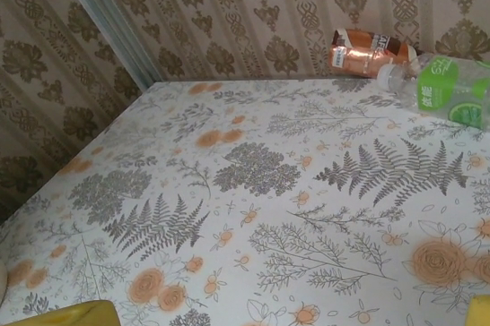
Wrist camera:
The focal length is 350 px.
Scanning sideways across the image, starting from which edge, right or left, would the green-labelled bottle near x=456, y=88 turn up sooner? right
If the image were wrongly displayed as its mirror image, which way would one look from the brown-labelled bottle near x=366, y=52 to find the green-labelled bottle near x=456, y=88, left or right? left
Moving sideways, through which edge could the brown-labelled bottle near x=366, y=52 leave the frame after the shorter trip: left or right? right
